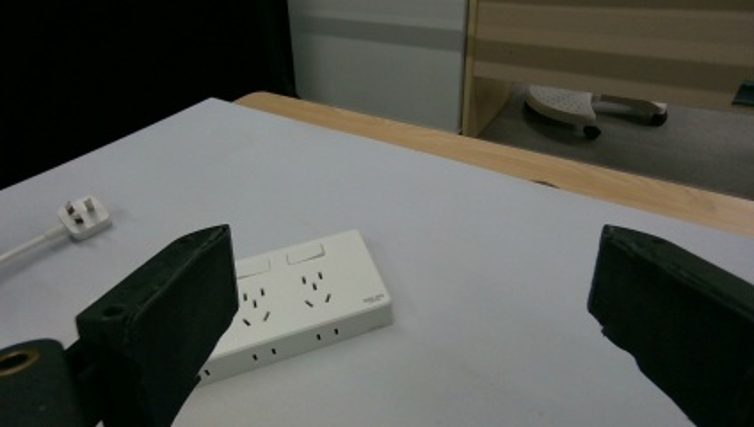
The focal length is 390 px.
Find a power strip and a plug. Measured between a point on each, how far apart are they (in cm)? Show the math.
Power strip: pixel (312, 292), depth ~ 28.0 cm
Plug: pixel (82, 214), depth ~ 38.0 cm
Offset across the image ~ 25.1 cm
Depth offset = 38.0 - 28.0 = 10.0 cm
Total distance = sqrt(offset across the image**2 + depth offset**2) = sqrt(25.1**2 + 10.0**2) = 27.0 cm
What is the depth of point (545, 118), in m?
1.838
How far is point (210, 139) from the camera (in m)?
0.541
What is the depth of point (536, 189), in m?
0.398
